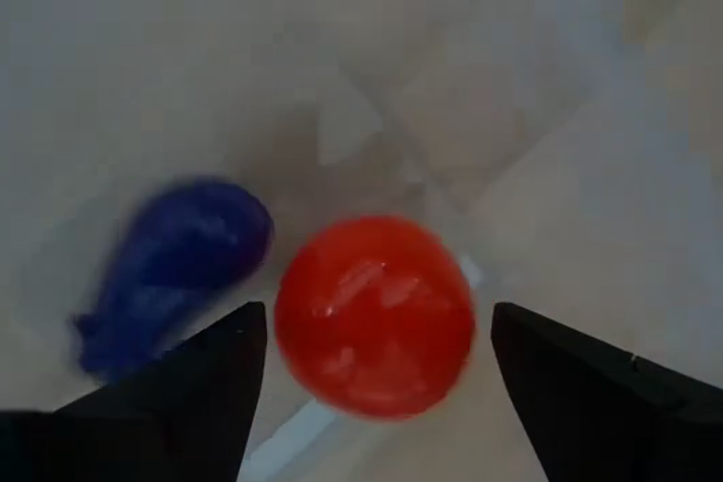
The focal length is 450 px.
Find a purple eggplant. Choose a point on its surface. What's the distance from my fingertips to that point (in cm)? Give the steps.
Where the fingertips would meet: pixel (382, 329), depth ≈ 11.0 cm
Purple eggplant: pixel (175, 280), depth ≈ 11.1 cm
Ahead = object depth - fingertip depth = 11.1 - 11.0 = 0.1 cm
Right of the fingertips ≈ -5.2 cm
Down from the fingertips ≈ -1.2 cm
Straight-line distance = √(ahead² + right² + down²) = √(0.1² + (-5.2)² + (-1.2)²) = 5.3 cm
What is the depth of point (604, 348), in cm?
7.7
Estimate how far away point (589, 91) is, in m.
0.142
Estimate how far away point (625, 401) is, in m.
0.063
